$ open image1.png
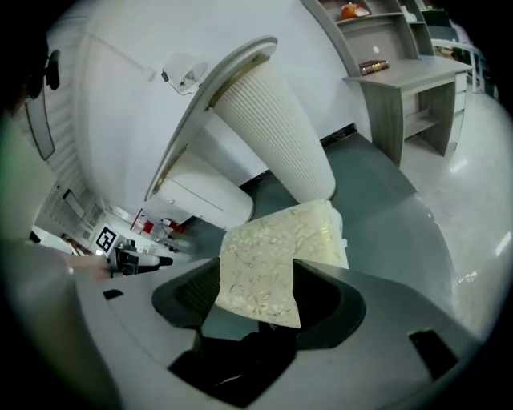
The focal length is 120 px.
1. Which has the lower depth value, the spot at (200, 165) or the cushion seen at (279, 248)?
the cushion seen at (279, 248)
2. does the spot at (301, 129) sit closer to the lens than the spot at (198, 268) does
no
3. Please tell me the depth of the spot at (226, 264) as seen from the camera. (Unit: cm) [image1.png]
32.4 centimetres
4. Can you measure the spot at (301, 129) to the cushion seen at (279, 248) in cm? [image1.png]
38.5 centimetres
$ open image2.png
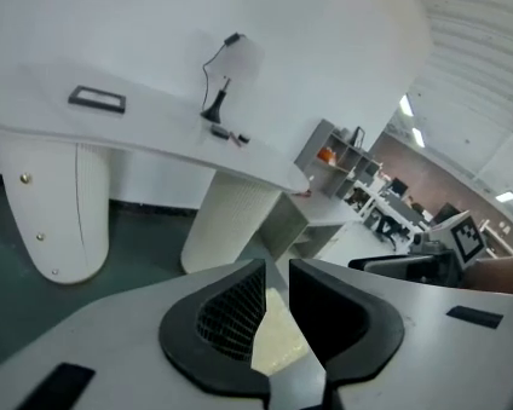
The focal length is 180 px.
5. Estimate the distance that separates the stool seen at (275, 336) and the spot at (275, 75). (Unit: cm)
113.1 centimetres
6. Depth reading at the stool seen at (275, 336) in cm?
51.8 centimetres
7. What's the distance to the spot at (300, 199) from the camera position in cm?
138.3 centimetres
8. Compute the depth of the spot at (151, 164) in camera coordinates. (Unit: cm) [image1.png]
41.5 centimetres
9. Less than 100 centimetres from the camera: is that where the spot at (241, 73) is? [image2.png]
yes
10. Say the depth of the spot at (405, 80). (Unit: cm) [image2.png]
120.4 centimetres
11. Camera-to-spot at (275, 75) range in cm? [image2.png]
81.3 centimetres
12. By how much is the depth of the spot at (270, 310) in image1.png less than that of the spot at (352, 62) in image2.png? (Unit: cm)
71.2 centimetres
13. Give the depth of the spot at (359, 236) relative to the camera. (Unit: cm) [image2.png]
321.2 centimetres
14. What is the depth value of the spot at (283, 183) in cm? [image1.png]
59.6 centimetres
